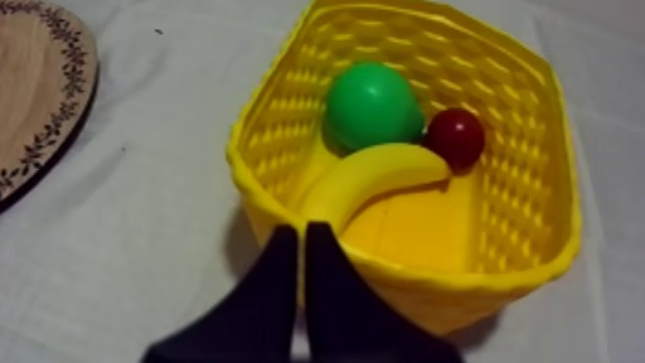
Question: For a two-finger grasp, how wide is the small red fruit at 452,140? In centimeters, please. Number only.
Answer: 4.6

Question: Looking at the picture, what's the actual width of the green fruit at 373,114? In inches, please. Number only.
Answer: 2.6

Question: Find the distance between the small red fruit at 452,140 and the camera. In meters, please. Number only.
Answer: 0.354

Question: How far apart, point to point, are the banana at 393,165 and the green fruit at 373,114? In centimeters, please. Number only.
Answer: 3.8

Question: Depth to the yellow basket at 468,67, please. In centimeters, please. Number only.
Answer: 36.6

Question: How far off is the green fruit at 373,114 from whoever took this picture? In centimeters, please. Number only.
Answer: 33.9

